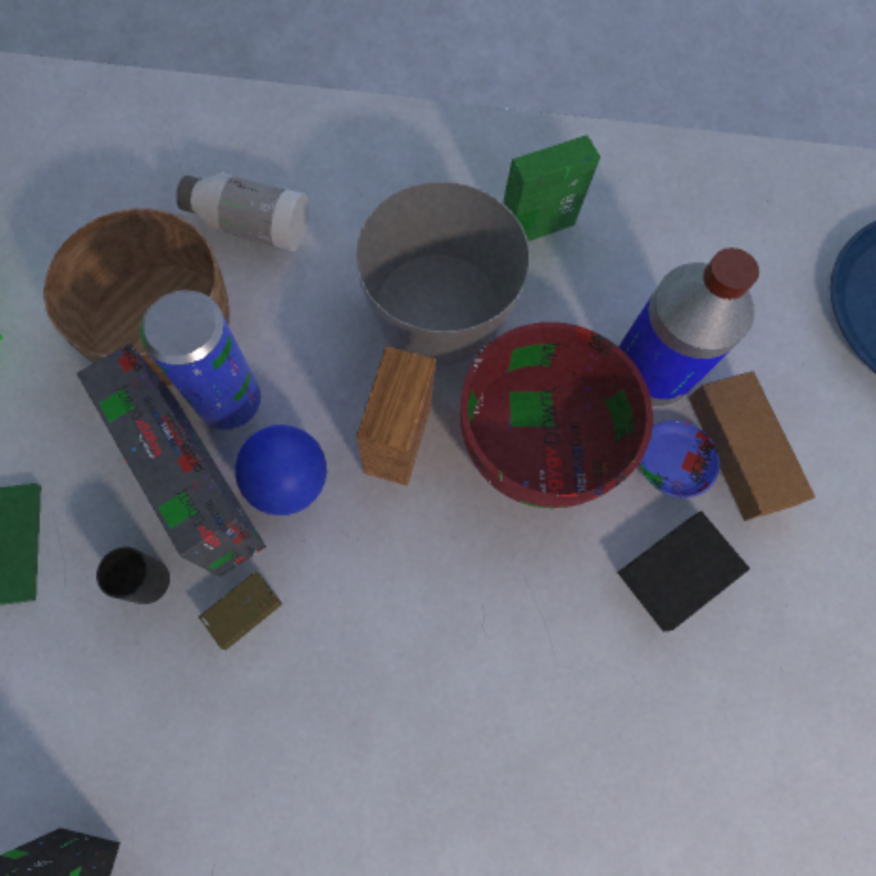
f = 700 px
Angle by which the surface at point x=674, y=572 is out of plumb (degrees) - 90°
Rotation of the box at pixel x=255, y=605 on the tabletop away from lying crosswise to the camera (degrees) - 41°
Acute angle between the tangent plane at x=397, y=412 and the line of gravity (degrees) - 90°
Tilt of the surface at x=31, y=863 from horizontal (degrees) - 90°
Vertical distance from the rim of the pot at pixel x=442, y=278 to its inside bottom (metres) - 0.08 metres
